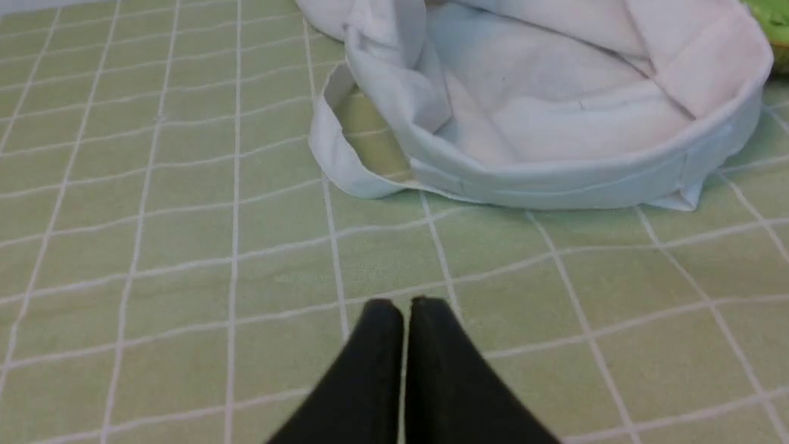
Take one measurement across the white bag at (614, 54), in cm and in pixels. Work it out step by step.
Actual size ≈ 19.2 cm
Opposite edges: (346, 54), (771, 54)
Size in the image = 771 - 346 = 425 px
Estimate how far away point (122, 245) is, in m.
0.326
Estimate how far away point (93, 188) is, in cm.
36.0
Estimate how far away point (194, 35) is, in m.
0.476
